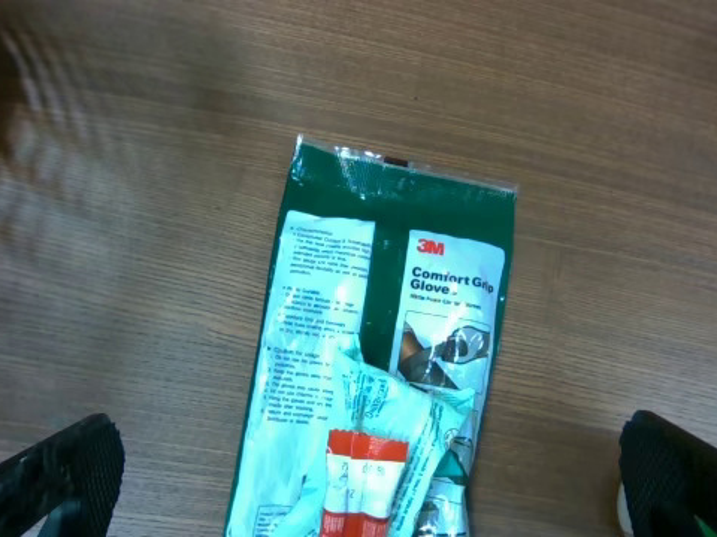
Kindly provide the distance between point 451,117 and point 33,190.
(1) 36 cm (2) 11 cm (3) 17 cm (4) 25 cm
4
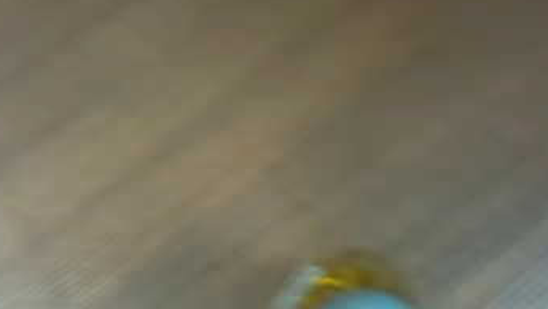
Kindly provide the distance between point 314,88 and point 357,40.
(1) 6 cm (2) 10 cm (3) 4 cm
3
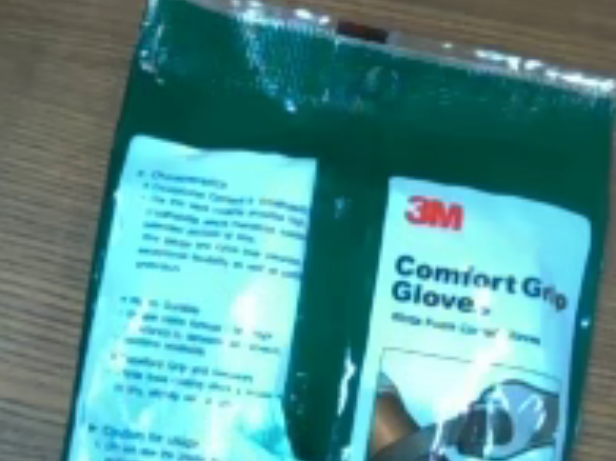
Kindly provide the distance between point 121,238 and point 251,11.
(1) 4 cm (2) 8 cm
2
